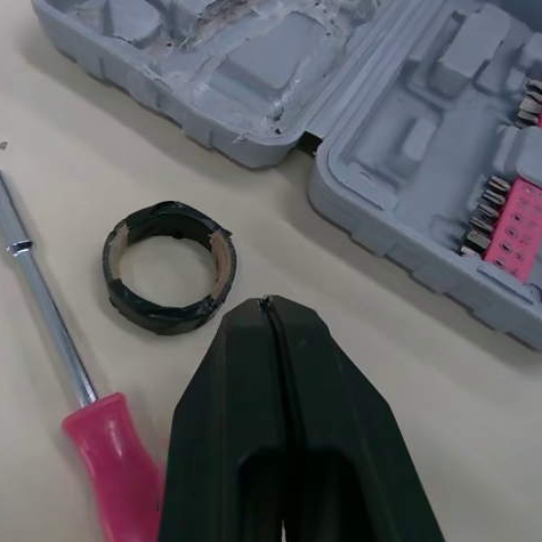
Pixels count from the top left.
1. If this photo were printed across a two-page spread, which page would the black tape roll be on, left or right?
Left.
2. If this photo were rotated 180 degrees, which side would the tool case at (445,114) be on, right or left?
Left.
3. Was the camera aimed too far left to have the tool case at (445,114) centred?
Yes.
